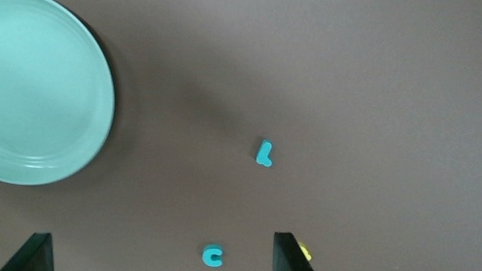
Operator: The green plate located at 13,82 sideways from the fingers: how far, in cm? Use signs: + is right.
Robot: -16.8
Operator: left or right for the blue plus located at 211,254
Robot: right
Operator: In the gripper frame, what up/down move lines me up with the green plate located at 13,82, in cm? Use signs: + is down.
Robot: -6.0
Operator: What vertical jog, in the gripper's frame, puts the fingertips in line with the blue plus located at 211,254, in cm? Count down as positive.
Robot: 13.4
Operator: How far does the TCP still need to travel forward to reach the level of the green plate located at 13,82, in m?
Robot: 0.225
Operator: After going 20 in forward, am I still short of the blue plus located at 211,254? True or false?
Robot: False
